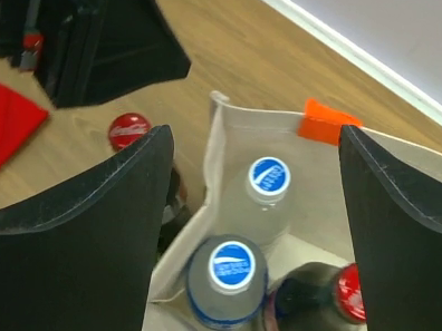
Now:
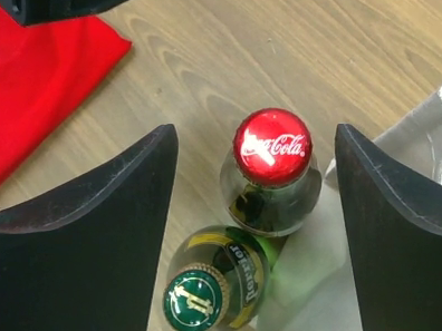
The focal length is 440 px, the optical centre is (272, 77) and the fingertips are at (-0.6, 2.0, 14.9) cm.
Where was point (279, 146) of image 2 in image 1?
[134, 131]
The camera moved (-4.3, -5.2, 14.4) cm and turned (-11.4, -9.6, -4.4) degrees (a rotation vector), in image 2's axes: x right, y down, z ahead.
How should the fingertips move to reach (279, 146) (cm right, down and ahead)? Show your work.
Same point in image 1: (134, 131)
Lens distortion: small
Corrected for the turn = (134, 131) rotated by (11.4, 9.6, 4.4) degrees = (212, 35)
Parallax in y = 35 - 146 = -111 px
Pixels from centre = 35 - 77 = -42 px
Depth = (focal length * move down - pixels from centre * move ahead) / parallax = (440 * (-5.2) - (-42) * 14.4) / (-111) = (-2288 - (-604.8)) / (-111) = -1683.2 / (-111) = 15.2 cm
Right of the camera = (x - centre x) * depth / focal length = (279 - 272) * 15.2 / 440 = 0.2 cm
Down from the camera = (y - centre y) * depth / focal length = (146 - 77) * 15.2 / 440 = 2.4 cm
Offset = (right, down, depth) - fingertips = (0.2, 2.4, 15.2) - (-0.6, 2.0, 14.9) = (0.8, 0.4, 0.3) cm
Would closing now pinch that exact spot? yes
